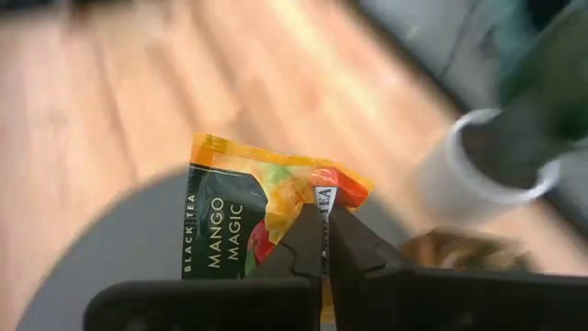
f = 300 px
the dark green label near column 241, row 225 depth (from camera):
0.109m.
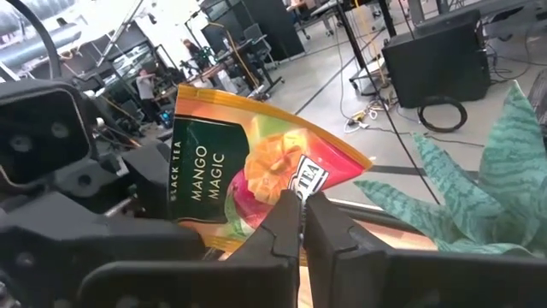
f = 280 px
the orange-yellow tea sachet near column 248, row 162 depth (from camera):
0.111m.
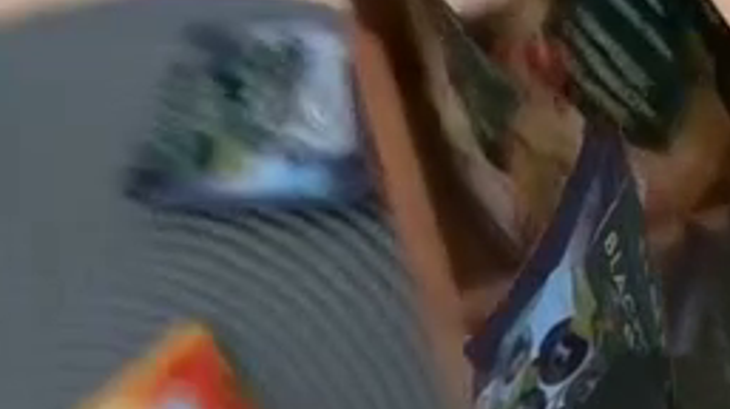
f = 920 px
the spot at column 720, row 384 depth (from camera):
0.089m.
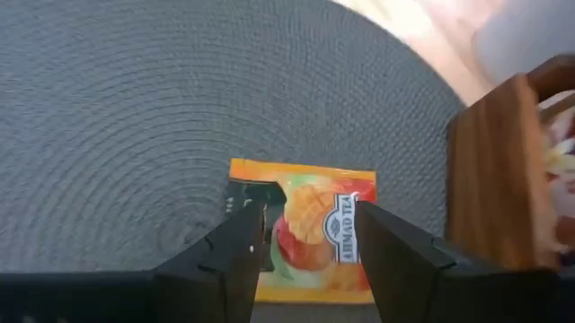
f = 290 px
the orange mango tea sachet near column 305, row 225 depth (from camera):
0.139m.
